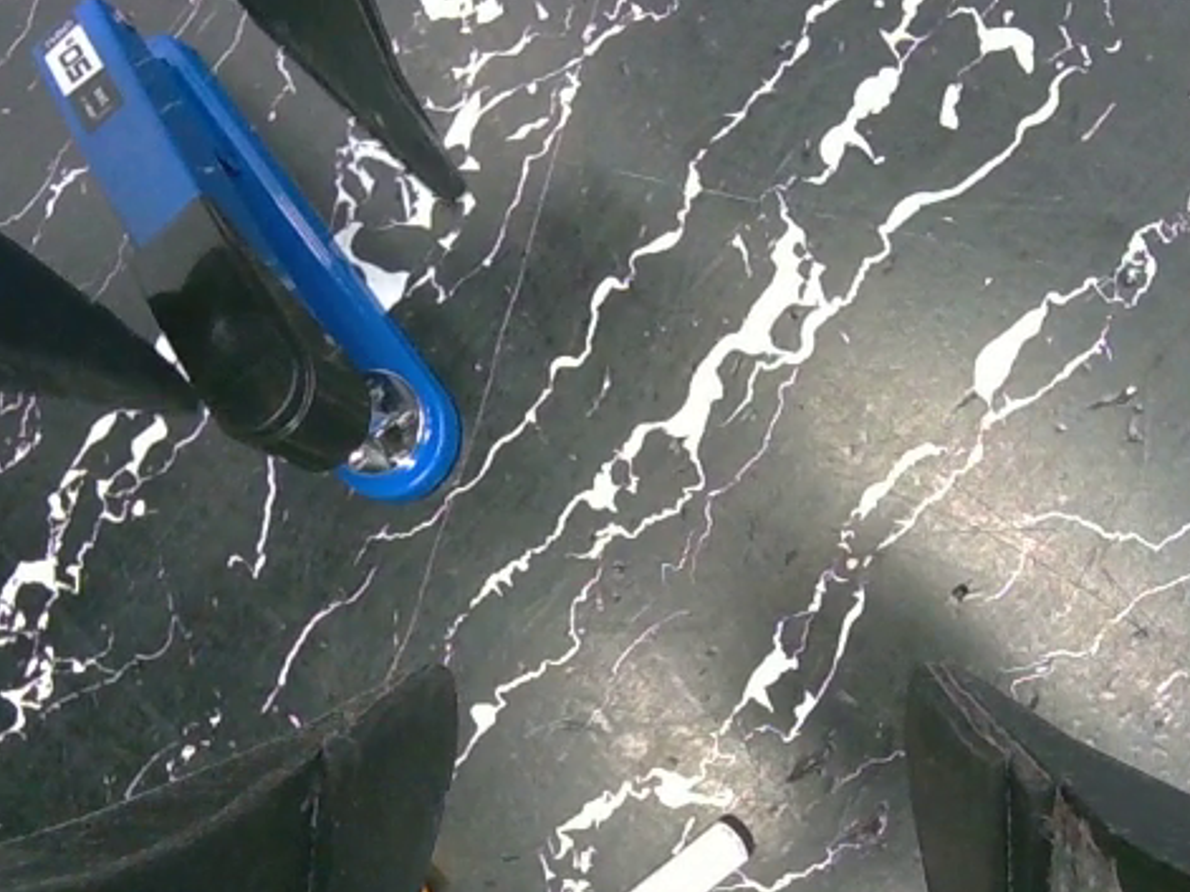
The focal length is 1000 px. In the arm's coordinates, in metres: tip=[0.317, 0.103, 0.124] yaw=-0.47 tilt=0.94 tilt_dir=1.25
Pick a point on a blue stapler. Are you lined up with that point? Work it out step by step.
Blue stapler: pixel (281, 334)
Going straight down, the gripper lands at: (777, 653)
Gap right in the picture: about -0.103 m
Gap up in the picture: about 0.072 m
Picture right, in the arm's axes = (cos(yaw), sin(yaw)) = (cos(-0.47), sin(-0.47)) = (0.892, -0.453)
Picture up, in the arm's axes = (-sin(yaw), cos(yaw)) = (0.453, 0.892)
Move = gap right * picture right + gap up * picture up = -0.103 * (0.892, -0.453) + 0.072 * (0.453, 0.892) = (-0.059, 0.111) m
Target = tip + move = (0.317, 0.103) + (-0.059, 0.111) = (0.258, 0.214) m
Length of the move = sqrt((-0.059)^2 + 0.111^2) = 0.126 m
Lined up (within 0.02 m)? 0.126 >= 0.02, so no
